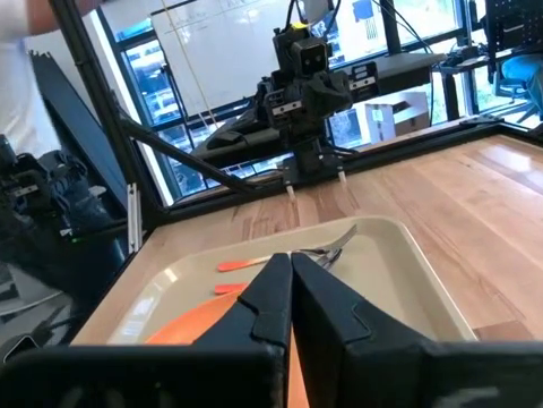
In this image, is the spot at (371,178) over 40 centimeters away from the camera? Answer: Yes.
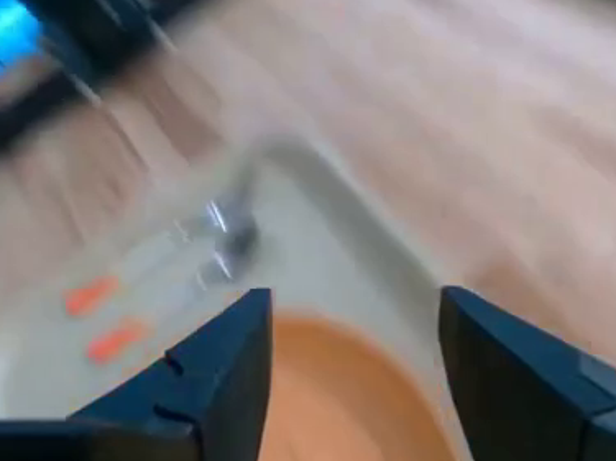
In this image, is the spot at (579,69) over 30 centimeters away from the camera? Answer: Yes.
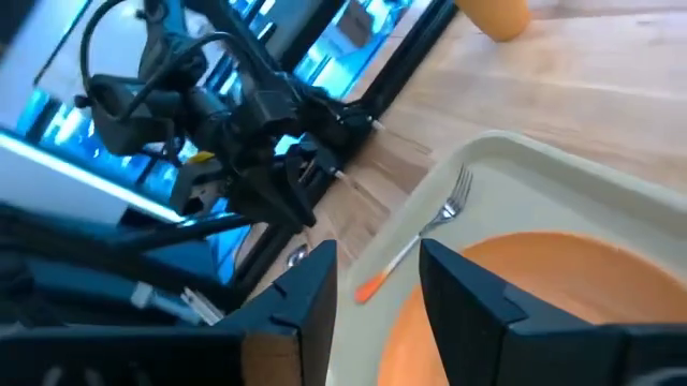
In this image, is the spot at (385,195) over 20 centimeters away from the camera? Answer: Yes.
